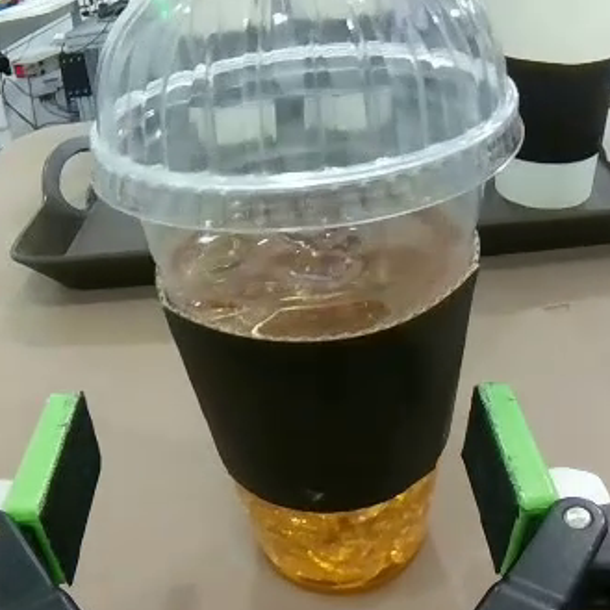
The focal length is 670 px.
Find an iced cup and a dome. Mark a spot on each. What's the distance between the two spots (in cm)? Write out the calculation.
Iced cup: at (301, 151), depth ≈ 11.2 cm
Dome: at (290, 86), depth ≈ 11.4 cm
Difference across the image ≈ 1.2 cm
Depth difference = 11.4 − 11.2 = 0.2 cm
Distance = √(difference across the image² + depth difference²) = √(1.2² + 0.2²) = 1.2 cm
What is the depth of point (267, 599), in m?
0.19
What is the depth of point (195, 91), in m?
0.12
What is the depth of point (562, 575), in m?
0.08
